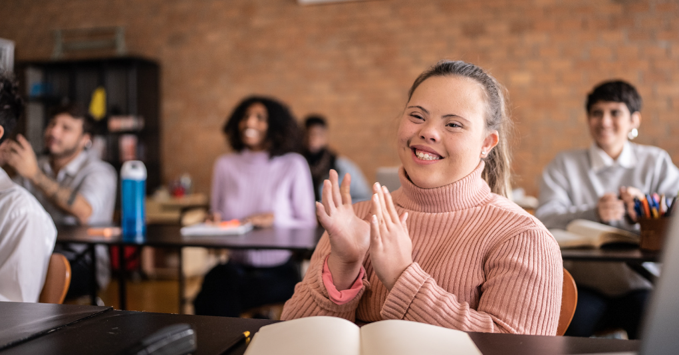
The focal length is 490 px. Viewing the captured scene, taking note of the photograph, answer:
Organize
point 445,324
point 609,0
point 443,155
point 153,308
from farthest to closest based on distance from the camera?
point 609,0 → point 153,308 → point 443,155 → point 445,324

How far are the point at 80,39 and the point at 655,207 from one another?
5.86 m

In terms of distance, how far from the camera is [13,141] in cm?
231

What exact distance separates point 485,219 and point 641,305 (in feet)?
3.76

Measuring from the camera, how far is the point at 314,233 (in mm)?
2240

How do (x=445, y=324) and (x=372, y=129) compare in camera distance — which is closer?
(x=445, y=324)

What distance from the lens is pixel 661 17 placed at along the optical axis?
13.8ft

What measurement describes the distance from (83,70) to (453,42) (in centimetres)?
394

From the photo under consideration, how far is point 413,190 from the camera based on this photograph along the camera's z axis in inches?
44.1

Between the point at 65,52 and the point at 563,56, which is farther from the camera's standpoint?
the point at 65,52

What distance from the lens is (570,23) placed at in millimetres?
4367

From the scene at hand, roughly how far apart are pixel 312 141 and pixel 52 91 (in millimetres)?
3193

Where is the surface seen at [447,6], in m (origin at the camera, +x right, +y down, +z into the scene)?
(1.02, -1.62, 4.63)

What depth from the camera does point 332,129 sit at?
4.98m

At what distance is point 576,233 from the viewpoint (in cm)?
191

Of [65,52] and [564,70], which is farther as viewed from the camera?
[65,52]

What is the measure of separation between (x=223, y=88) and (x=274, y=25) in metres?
0.86

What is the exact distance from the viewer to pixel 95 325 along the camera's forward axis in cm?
80

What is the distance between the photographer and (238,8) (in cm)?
519

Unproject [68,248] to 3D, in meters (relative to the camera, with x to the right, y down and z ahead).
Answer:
(-1.29, 0.34, 2.34)

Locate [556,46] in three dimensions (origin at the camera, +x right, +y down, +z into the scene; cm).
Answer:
(195, -117, 441)

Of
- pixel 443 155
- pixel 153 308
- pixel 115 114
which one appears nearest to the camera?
pixel 443 155

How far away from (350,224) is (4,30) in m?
6.54
